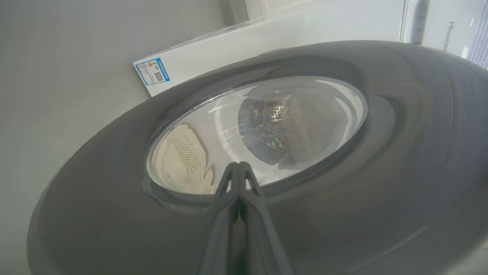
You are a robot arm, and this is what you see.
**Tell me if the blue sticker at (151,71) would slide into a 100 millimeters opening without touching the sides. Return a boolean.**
true

